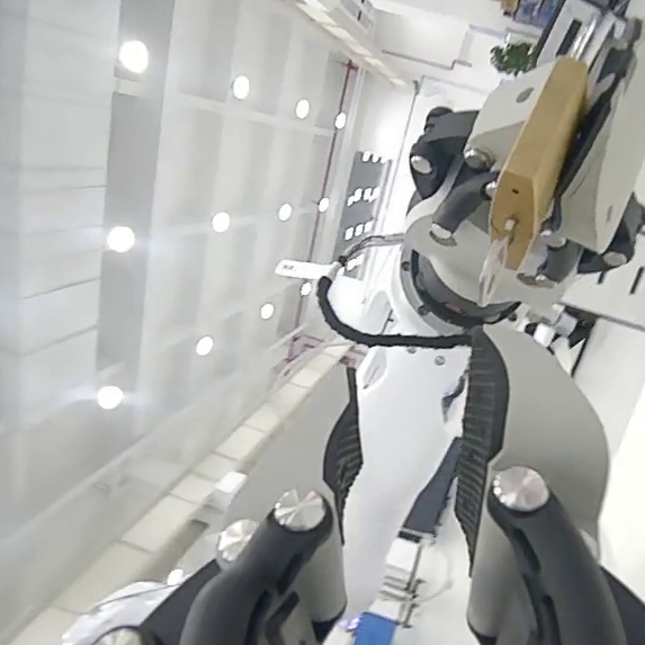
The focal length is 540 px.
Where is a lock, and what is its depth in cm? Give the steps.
Location: (534, 145)
Opposite edges: (509, 152), (560, 169)
Span in the image = sqrt((560 - 509)**2 + (169 - 152)**2) = 54 px
Actual span ~ 1.4 cm
Distance = focal length * actual span / span in the image = 540 * 1.4 / 54 = 14.0 cm
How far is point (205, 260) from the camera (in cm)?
631.6
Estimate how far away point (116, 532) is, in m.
6.474
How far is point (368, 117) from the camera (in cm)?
726.8
